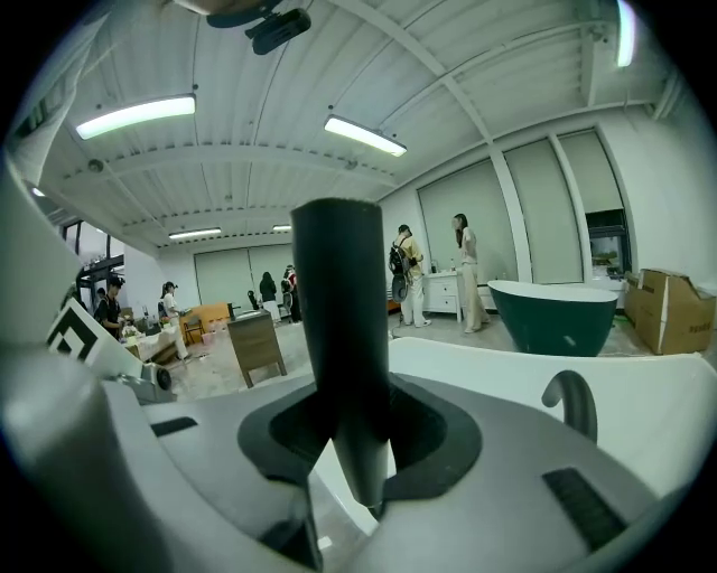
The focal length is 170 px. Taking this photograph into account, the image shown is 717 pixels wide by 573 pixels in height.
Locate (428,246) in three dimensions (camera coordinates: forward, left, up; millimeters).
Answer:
(3189, -1341, 785)

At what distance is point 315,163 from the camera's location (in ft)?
6.807

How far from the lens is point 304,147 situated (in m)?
1.879

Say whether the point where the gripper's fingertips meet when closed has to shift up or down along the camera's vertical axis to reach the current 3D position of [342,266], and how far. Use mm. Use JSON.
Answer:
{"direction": "up", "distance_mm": 60}

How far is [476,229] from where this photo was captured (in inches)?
95.66

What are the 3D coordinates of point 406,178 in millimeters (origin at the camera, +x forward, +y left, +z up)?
(2948, -886, 2126)

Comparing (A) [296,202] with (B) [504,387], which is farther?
(A) [296,202]

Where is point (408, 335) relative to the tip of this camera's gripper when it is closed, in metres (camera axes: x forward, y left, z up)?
(2.250, -0.693, -0.661)

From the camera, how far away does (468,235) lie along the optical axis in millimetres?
1902

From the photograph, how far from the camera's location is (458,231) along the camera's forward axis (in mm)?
2049

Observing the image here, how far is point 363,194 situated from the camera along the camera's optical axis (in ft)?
12.239

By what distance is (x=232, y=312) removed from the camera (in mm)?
1660

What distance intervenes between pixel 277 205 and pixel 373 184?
218.7cm

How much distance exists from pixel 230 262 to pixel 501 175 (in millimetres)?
6303

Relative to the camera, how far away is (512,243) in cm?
201.5

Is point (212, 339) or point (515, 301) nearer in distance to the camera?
point (515, 301)

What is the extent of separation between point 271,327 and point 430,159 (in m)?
3.590

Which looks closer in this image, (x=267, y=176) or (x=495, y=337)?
(x=495, y=337)

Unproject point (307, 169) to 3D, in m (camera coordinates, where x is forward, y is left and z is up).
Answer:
(2.430, 0.895, 1.952)

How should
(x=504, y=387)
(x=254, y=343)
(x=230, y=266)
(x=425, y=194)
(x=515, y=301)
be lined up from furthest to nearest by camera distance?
1. (x=230, y=266)
2. (x=425, y=194)
3. (x=254, y=343)
4. (x=515, y=301)
5. (x=504, y=387)

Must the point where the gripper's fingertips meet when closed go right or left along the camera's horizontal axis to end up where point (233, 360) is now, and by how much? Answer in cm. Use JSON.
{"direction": "left", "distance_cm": 200.7}

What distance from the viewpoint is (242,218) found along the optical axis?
3.104 m

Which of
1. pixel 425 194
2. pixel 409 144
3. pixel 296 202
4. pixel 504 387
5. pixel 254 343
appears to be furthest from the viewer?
pixel 296 202

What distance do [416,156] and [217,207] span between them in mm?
3939

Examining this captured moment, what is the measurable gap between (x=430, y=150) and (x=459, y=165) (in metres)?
0.568

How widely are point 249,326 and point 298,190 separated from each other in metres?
2.772

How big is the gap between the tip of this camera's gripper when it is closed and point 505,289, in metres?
1.948
